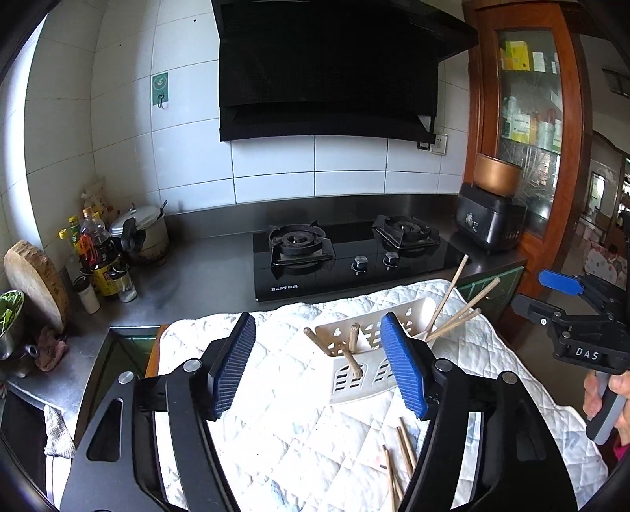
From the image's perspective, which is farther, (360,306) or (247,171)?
(247,171)

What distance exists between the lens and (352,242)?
893mm

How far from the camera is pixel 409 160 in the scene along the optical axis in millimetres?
1027

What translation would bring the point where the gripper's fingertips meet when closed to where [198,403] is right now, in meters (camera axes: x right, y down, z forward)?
(-0.037, 0.012, -0.072)

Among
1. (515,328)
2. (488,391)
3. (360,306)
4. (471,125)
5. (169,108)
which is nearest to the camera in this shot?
(488,391)

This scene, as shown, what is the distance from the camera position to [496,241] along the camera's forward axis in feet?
2.561

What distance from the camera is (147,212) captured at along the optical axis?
71.0cm

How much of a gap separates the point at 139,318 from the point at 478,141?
63.08 inches

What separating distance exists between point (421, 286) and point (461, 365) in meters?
0.265

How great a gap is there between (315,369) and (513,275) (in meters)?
0.943

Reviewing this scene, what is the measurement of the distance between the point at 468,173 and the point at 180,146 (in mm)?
1402

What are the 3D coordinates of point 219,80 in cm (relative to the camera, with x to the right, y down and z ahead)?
(-33.7, -59.4, 61.9)

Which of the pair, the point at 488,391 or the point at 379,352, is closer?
the point at 488,391

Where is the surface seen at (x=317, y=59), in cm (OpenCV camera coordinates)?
(-0.3, -69.2, 65.4)

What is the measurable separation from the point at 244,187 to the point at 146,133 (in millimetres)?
493

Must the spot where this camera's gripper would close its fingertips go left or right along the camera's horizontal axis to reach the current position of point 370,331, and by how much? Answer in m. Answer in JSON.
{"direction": "right", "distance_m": 0.080}

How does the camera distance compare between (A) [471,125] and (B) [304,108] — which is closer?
(B) [304,108]

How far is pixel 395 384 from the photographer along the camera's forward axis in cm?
35.9

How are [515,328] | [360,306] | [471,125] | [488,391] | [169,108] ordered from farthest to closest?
[471,125], [515,328], [169,108], [360,306], [488,391]

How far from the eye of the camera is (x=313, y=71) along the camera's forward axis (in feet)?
2.225

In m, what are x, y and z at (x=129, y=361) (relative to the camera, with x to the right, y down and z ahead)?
(-0.570, 0.321, 0.514)

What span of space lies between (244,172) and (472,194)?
3.066ft

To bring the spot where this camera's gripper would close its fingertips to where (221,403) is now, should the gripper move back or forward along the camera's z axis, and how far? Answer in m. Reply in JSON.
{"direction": "back", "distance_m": 0.062}

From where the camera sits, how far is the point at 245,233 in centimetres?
96.6

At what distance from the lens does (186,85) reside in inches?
25.65

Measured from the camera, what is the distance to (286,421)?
1.021 feet

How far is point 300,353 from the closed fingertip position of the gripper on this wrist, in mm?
344
